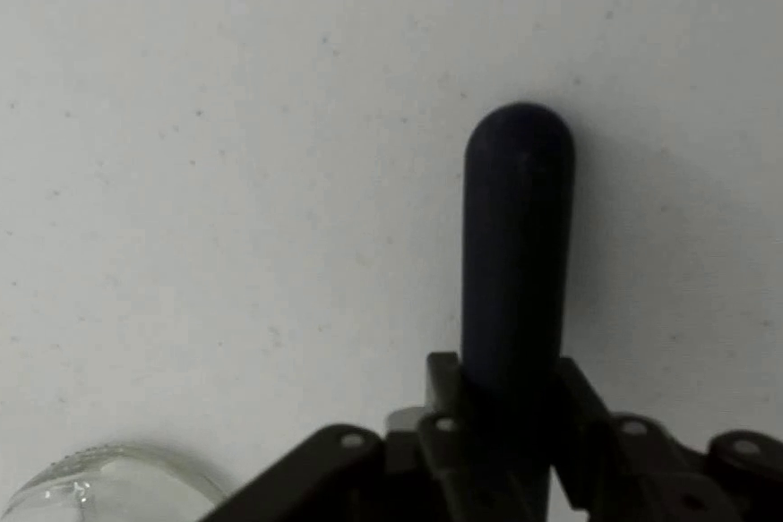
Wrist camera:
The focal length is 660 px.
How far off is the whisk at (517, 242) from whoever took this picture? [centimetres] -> 13.9
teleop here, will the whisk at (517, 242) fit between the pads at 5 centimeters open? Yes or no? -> Yes
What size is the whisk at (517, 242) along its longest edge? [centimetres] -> 6.7
